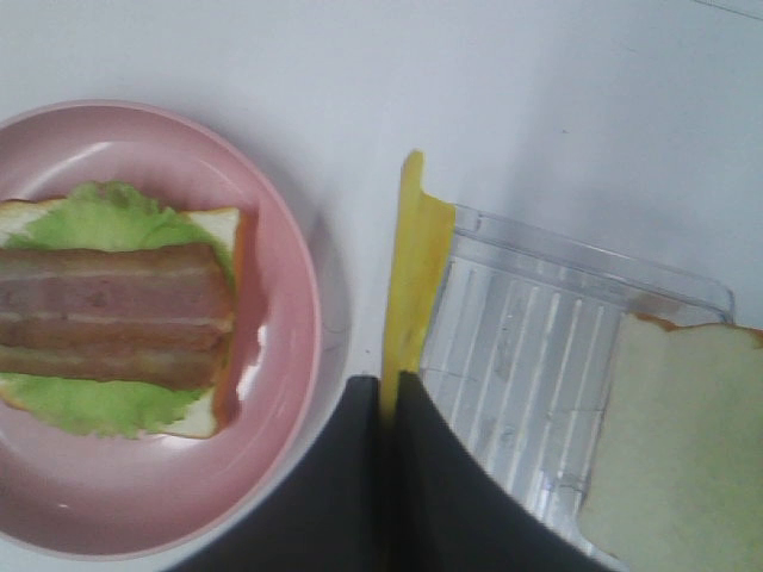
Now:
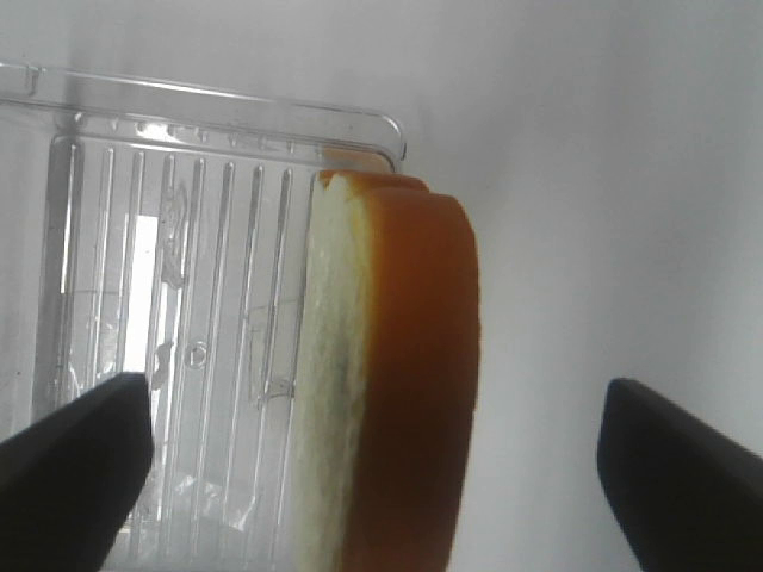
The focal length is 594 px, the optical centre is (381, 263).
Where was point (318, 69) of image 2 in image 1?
[637, 237]
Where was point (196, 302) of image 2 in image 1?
[514, 395]
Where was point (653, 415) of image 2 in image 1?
on the gripper
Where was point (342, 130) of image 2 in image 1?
[680, 289]
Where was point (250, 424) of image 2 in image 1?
[539, 506]
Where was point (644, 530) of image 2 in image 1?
on the gripper
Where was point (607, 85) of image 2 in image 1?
out of view
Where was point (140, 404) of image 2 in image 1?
on the gripper
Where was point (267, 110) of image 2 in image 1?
[628, 266]
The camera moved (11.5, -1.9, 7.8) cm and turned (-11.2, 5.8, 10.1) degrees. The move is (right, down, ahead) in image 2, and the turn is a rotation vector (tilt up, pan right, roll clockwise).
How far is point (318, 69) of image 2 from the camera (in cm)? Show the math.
In image 1: (637, 237)
Lens distortion: small
Corrected for the turn = (637, 237) rotated by (11.2, -5.8, -10.1) degrees = (557, 82)
Disparity in x = 557 − 318 = 239 px
Pixels from centre = 557 − 381 = 176 px
Depth = (focal length × move right − pixels from centre × move ahead) ÷ disparity = (594 × 11.5 − 176 × 7.8) ÷ 239 = (6831 − 1372.8) ÷ 239 = 5458.2 ÷ 239 = 22.8 cm
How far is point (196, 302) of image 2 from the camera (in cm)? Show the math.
In image 1: (514, 395)
Lens distortion: small
Corrected for the turn = (514, 395) rotated by (11.2, -5.8, -10.1) degrees = (460, 257)
Disparity in x = 460 − 196 = 264 px
Pixels from centre = 460 − 381 = 79 px
Depth = (focal length × move right − pixels from centre × move ahead) ÷ disparity = (594 × 11.5 − 79 × 7.8) ÷ 264 = (6831 − 616.2) ÷ 264 = 6214.8 ÷ 264 = 23.5 cm
